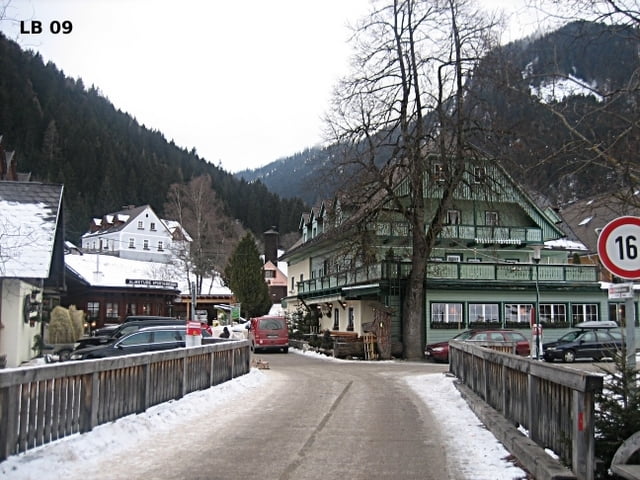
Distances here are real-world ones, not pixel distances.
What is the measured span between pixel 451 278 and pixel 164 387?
25515mm

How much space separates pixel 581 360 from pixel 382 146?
44.5 ft

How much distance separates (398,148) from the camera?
31344mm

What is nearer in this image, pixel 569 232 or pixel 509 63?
pixel 509 63

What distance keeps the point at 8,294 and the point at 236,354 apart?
32.5ft

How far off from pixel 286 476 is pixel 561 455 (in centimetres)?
306

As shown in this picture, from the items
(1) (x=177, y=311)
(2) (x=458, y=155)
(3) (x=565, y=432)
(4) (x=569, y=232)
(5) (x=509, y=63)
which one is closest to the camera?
(3) (x=565, y=432)

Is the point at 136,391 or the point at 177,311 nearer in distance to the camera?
the point at 136,391

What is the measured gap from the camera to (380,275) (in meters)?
35.5

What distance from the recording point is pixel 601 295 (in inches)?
1532

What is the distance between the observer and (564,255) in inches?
1800

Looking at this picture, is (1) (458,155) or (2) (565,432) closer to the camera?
(2) (565,432)

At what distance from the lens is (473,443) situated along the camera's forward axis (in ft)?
32.0

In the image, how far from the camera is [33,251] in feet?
75.4

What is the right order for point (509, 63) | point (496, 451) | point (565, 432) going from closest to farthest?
point (565, 432), point (496, 451), point (509, 63)

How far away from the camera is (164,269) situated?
77.1m

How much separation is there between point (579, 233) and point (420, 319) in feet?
129

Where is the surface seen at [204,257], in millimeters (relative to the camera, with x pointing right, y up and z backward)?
(-12509, -1895, -72562)

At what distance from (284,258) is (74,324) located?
89.5 ft

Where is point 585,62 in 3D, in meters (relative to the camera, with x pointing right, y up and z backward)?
(4.23, 2.83, -10.68)

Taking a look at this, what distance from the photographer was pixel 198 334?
16.5 metres

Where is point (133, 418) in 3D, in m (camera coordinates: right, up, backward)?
(-2.97, -2.84, -10.66)

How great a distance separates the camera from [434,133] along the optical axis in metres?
31.2
